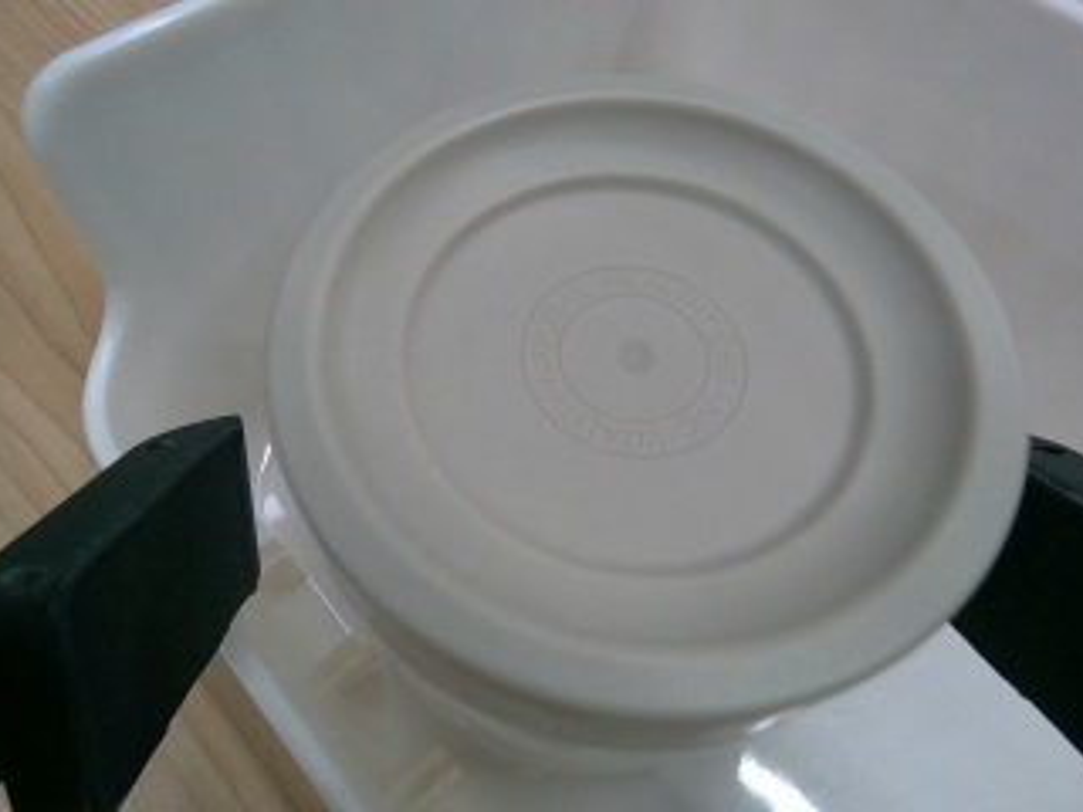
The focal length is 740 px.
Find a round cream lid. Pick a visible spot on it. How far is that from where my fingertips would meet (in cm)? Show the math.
Where the fingertips would meet: at (578, 448), depth ≈ 11.2 cm
Round cream lid: at (648, 414), depth ≈ 8.0 cm
Ahead = object depth - fingertip depth = 8.0 - 11.2 = -3.2 cm
Right of the fingertips ≈ 0.5 cm
Down from the fingertips ≈ -0.6 cm
Straight-line distance = sqrt(ahead^2 + right^2 + down^2) = sqrt((-3.2)^2 + 0.5^2 + (-0.6)^2) = 3.3 cm
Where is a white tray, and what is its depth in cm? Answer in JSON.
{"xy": [1057, 126], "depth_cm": 11.6}
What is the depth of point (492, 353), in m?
0.083
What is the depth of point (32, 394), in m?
0.177
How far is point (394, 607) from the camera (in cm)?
6.4
